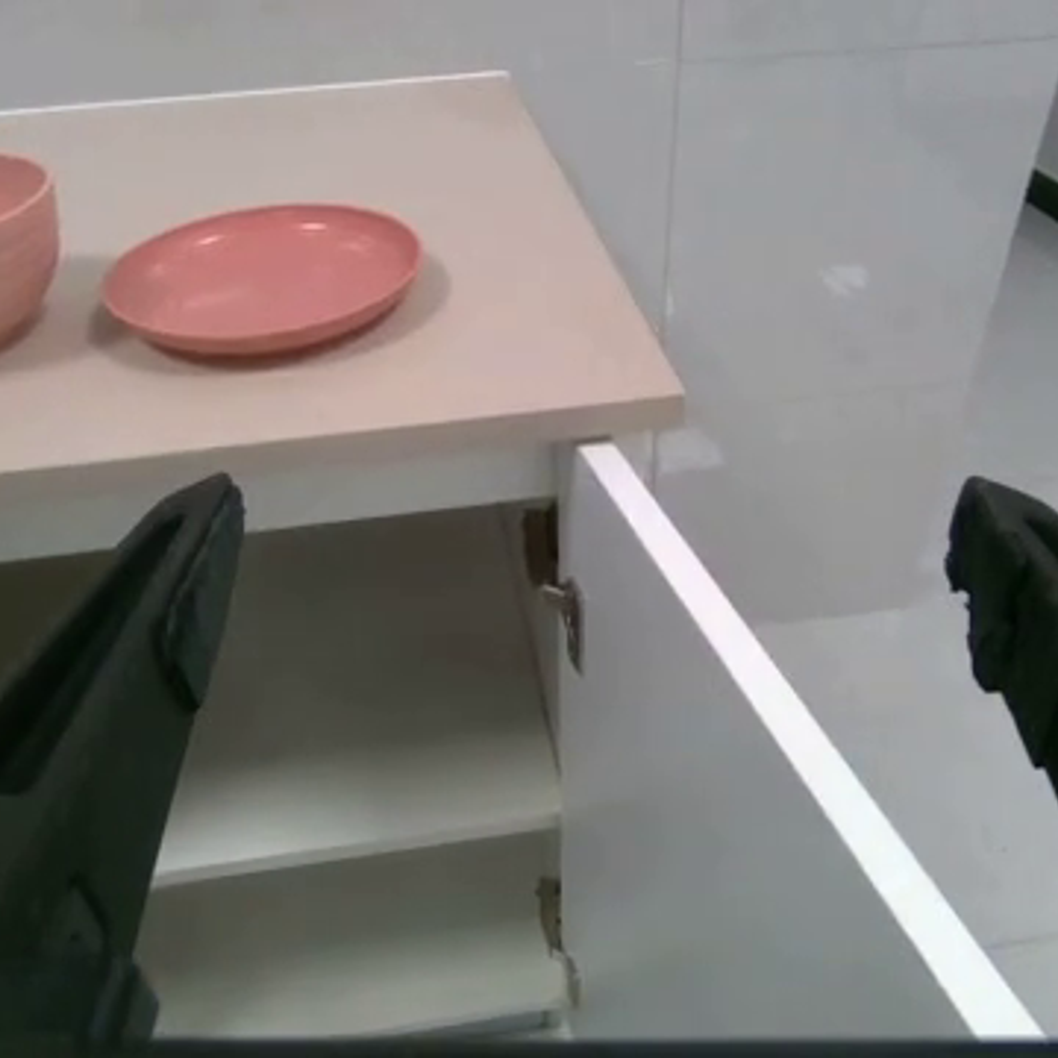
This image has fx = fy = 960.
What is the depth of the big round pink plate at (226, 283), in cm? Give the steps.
True span ≈ 16.6 cm
Edge pixels: (103, 294), (417, 268)
Span in pixels = sqrt((417 - 103)^2 + (294 - 268)^2) = 315 px
Depth = focal length * true span / span in pixels = 960 * 16.6 / 315 = 50.6 cm
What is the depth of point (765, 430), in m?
1.21
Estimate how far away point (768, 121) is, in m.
0.95
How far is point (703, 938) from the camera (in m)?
0.43
